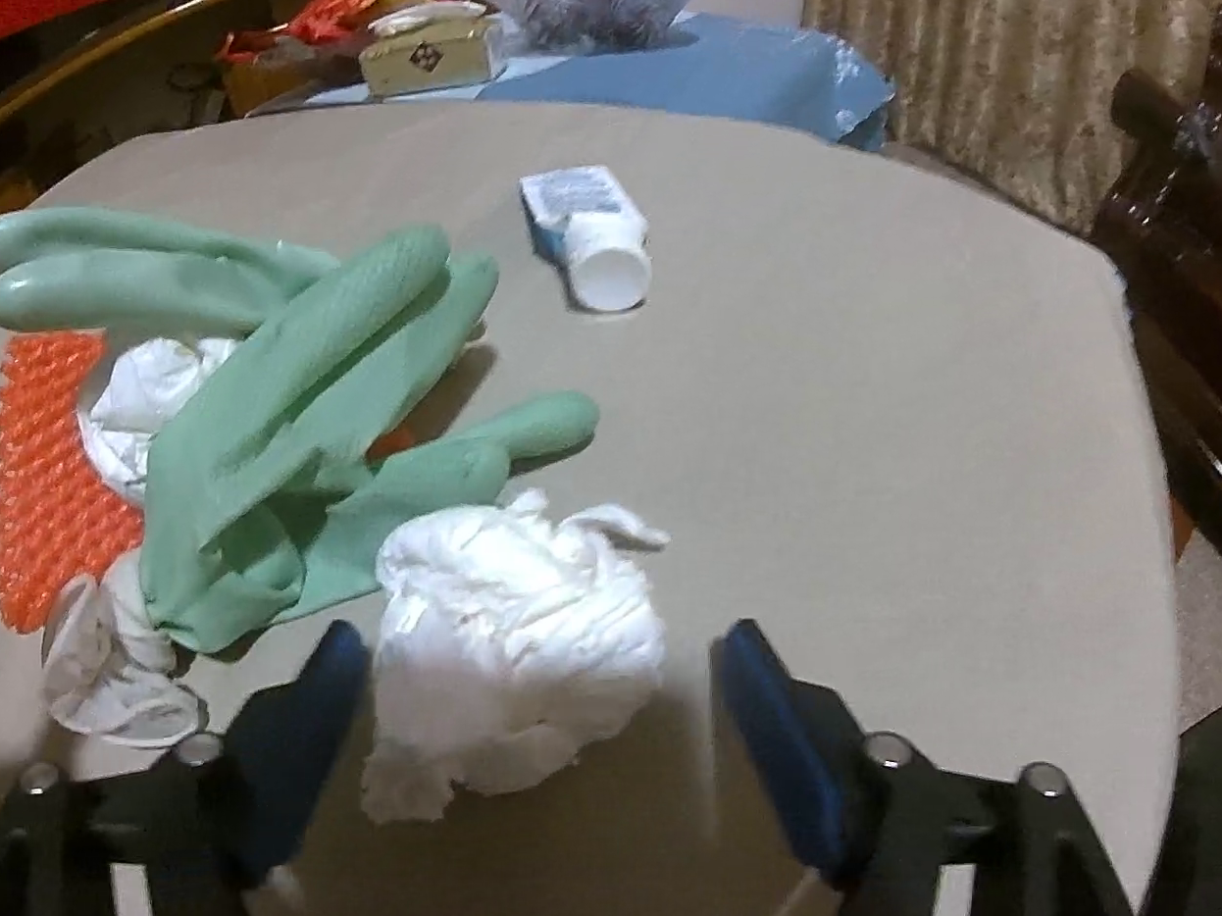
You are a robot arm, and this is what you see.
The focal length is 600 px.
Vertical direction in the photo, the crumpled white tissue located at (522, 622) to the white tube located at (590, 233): up.
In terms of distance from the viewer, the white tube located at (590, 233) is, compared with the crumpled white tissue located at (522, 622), farther.
